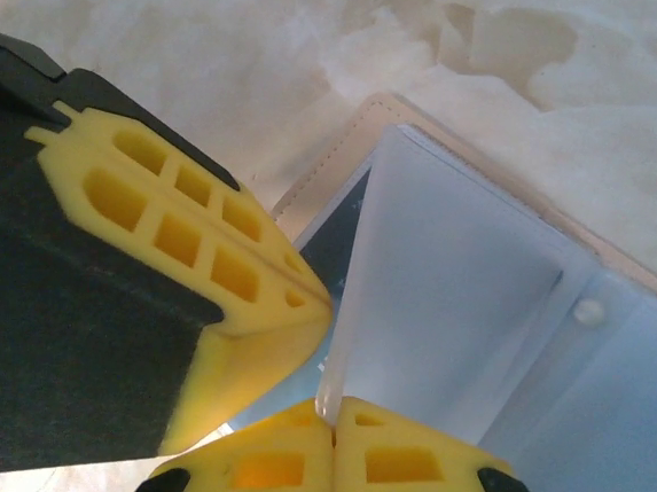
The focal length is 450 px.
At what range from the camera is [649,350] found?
0.100 metres

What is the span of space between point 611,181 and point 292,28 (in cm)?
11.1

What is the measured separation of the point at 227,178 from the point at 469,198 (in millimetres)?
63

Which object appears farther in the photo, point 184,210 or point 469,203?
point 469,203

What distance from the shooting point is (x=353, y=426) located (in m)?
0.077

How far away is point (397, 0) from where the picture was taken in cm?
14.5

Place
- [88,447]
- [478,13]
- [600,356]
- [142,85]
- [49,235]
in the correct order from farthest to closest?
[142,85], [478,13], [600,356], [88,447], [49,235]

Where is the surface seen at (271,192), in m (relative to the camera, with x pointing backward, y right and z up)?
(-0.144, -0.018, 0.017)

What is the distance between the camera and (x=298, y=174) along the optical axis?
5.59 inches

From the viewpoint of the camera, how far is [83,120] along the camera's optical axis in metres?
0.077

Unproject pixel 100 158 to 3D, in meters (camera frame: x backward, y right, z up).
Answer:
(-0.073, -0.037, 0.014)

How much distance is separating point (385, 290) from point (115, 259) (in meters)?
0.075

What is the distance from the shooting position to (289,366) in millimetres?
95

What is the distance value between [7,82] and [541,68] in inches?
4.93

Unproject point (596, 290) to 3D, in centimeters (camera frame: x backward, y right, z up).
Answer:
(-10.5, 6.3, -1.1)

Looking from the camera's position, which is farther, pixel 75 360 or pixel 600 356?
pixel 600 356

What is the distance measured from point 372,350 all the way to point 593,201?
0.223 ft

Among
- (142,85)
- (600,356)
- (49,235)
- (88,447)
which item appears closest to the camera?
(49,235)

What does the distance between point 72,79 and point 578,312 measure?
0.389 ft

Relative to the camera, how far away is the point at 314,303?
0.094m

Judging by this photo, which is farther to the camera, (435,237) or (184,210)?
(435,237)

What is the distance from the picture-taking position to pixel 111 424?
74 mm

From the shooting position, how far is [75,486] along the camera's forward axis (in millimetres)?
140
